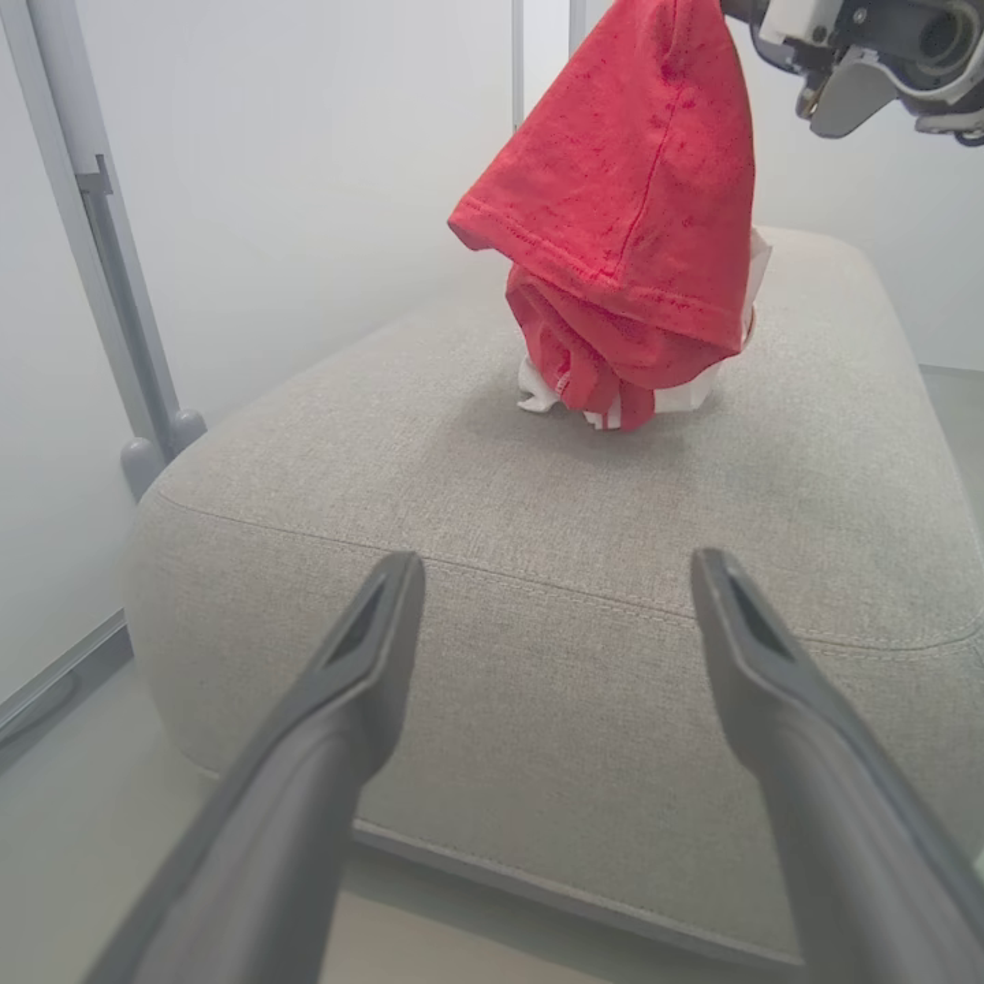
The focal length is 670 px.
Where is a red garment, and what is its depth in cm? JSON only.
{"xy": [607, 202], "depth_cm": 32.3}
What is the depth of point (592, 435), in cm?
42.0
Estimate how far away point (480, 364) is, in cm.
51.2
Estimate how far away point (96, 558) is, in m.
0.673
